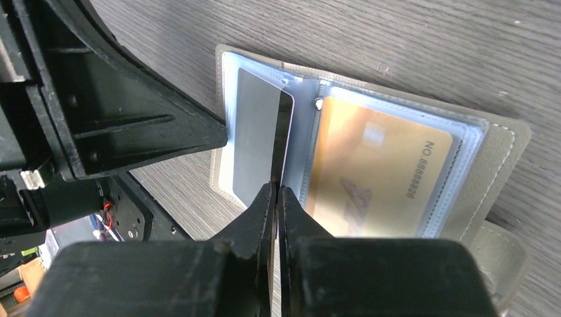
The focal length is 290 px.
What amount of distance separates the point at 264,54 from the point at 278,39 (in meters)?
0.01

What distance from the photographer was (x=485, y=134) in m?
0.10

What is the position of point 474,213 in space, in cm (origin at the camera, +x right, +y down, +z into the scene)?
(7.7, 2.2, 11.4)

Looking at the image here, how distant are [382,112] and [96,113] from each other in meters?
0.14

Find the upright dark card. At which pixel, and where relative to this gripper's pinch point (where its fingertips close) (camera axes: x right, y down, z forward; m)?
(283, 142), offset (0.004, -0.026, 0.002)

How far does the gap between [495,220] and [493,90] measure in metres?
0.05

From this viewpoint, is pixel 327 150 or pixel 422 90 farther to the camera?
pixel 327 150

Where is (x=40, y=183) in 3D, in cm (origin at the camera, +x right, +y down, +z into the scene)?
(-10.9, 1.1, 12.7)

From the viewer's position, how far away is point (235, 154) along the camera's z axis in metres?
0.19

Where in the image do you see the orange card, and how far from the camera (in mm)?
[377, 178], 130 mm

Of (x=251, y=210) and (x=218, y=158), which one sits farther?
(x=218, y=158)

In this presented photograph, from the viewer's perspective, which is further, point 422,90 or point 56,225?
point 56,225

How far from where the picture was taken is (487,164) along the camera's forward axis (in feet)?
0.35

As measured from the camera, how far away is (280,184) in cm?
16.0

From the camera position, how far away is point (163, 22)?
20.9cm

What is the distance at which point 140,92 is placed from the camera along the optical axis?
0.15 metres

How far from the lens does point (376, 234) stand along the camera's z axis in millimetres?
137

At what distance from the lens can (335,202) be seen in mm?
147

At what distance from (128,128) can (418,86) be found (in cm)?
14.5
